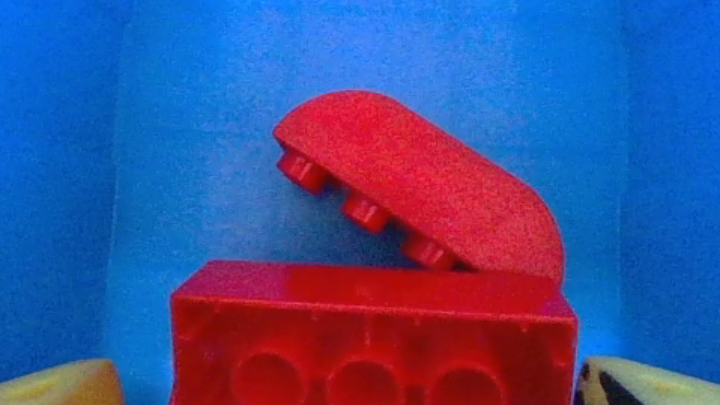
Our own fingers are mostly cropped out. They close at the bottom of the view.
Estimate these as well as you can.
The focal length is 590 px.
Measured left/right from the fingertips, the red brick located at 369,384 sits 0.003 meters right.
